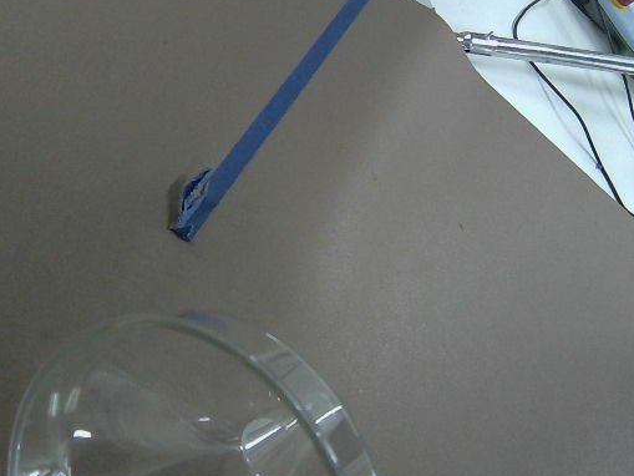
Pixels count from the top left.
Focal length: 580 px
[request] Tell me the distance from the viewpoint to point (610,228). (in centimetres) Reply in plain English.
[reply] From where the picture was taken, point (610,228) is about 39.6 centimeters away.
[request] What's the distance to point (16,219) from the camera position? (in centimetres) Reply in plain English.
[reply] The camera sees point (16,219) at a depth of 21.3 centimeters.
[request] What distance separates point (241,47) from the camera? (in centimetres) Reply in plain English.
[reply] The range from the camera to point (241,47) is 29.2 centimeters.
